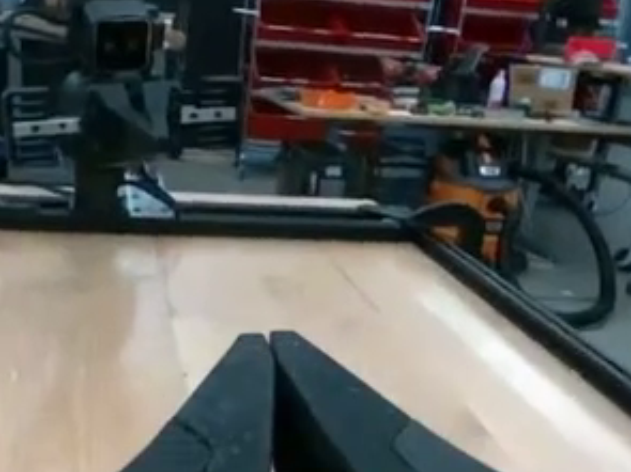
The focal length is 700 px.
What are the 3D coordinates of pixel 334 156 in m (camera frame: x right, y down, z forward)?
(0.074, -0.367, 3.274)

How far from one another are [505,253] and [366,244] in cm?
269.4

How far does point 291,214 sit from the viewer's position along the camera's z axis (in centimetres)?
82.7

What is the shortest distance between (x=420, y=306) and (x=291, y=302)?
118 mm

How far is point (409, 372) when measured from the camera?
523 mm

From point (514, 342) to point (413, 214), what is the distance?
0.265 metres

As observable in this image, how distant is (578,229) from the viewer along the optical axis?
376.8 cm

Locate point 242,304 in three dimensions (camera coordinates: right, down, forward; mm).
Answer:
(-64, 59, 596)

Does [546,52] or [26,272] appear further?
[546,52]

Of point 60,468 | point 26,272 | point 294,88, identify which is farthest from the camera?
point 294,88

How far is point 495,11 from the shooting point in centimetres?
431.8

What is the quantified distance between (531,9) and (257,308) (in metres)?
4.233

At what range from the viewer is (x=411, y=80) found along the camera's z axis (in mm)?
3653

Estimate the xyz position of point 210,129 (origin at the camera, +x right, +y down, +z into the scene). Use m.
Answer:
(-0.084, -0.084, 0.541)

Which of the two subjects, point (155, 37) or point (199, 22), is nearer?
point (155, 37)

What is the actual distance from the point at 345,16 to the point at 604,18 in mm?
1530

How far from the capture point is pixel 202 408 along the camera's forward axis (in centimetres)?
7.6

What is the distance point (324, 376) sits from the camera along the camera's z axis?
89 millimetres

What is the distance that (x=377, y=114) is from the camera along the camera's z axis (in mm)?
3224

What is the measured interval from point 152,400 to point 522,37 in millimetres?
4385

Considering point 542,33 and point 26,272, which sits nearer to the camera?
point 26,272

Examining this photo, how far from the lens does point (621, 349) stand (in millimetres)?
2805

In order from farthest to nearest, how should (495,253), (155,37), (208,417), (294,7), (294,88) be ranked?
(294,7), (294,88), (495,253), (155,37), (208,417)
